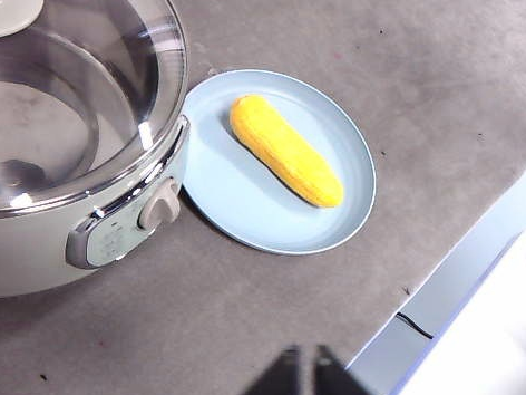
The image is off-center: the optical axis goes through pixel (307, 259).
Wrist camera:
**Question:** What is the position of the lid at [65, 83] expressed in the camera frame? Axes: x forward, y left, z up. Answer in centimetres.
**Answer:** 40.0, 19.0, 13.9

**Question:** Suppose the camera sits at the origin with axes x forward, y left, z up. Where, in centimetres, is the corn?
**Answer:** 47.0, 4.3, 12.2

